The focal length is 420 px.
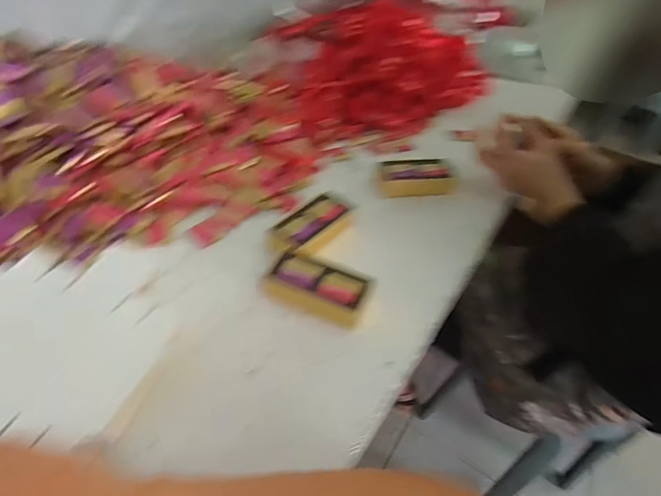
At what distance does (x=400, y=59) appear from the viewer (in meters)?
0.818

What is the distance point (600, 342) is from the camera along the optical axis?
89.5cm

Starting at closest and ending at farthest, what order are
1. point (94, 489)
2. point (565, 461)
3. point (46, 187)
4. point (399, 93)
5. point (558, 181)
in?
1. point (94, 489)
2. point (46, 187)
3. point (558, 181)
4. point (399, 93)
5. point (565, 461)

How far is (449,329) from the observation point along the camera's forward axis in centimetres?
77.8

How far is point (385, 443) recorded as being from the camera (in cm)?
113.1

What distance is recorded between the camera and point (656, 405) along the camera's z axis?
838 millimetres

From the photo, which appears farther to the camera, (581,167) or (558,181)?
(581,167)

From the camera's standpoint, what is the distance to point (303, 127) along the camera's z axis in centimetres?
73.8

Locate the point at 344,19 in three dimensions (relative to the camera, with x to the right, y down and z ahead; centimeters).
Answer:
(2.9, -47.8, 88.1)

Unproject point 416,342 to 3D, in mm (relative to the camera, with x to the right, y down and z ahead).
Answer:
(95, 104, 465)

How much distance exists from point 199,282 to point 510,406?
0.565 meters

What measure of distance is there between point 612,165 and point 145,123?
0.748 m

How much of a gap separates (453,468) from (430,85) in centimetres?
95.7

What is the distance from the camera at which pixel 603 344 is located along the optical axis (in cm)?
88.3

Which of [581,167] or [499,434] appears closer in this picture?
[581,167]

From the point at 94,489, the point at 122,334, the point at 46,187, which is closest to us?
the point at 94,489

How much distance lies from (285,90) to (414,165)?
287 millimetres

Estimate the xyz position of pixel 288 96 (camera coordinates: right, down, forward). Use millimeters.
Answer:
(-75, -274, 762)

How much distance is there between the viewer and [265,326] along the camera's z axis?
1.443 ft

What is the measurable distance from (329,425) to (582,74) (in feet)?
7.794

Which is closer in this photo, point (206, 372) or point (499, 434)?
point (206, 372)

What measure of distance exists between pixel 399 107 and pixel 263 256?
46.3 centimetres

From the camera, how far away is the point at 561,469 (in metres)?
1.052
